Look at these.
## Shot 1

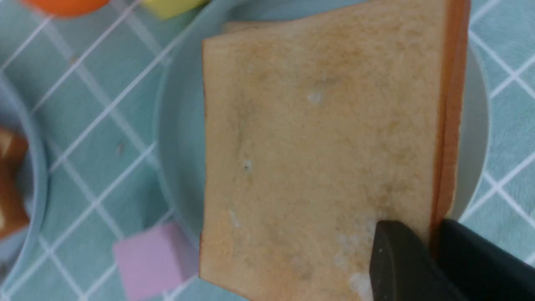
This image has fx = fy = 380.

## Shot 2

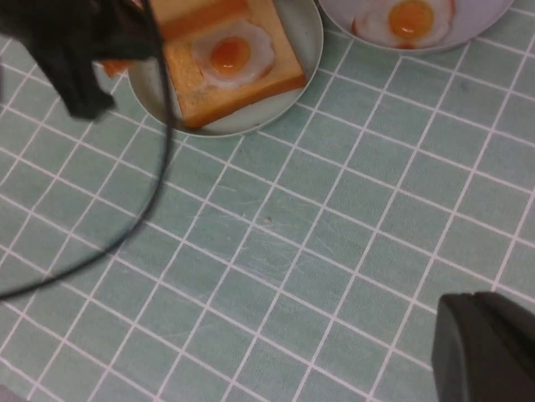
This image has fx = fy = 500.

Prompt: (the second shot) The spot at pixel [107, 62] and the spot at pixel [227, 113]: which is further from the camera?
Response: The spot at pixel [227, 113].

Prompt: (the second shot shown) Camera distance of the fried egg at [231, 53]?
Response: 463 millimetres.

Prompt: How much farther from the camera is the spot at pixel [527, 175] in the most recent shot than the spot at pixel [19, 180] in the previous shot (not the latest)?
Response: 154 millimetres.

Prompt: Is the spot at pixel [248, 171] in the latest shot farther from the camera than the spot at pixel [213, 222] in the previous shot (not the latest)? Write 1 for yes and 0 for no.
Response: 1

